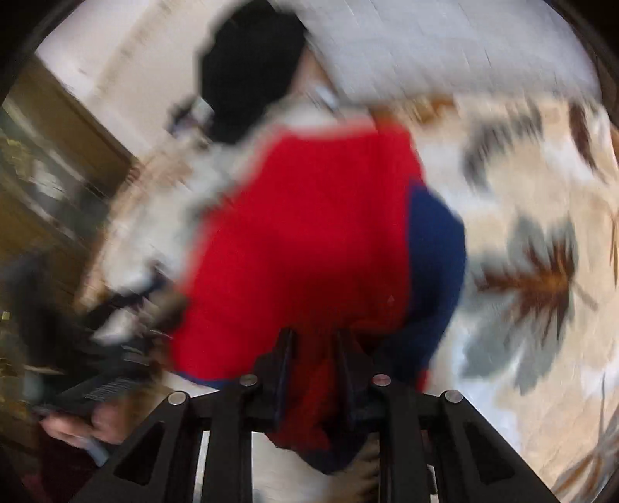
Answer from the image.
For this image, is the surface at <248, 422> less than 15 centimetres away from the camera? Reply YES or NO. YES
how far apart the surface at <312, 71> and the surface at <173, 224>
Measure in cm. Around 39.9 centimetres, point to point.
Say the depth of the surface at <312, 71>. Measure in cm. About 34.9 centimetres.
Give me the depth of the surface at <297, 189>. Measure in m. 0.168 metres, roughly.
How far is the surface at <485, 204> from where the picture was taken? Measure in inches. 6.4 inches.
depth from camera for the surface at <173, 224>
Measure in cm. Maybe 35.0 centimetres.
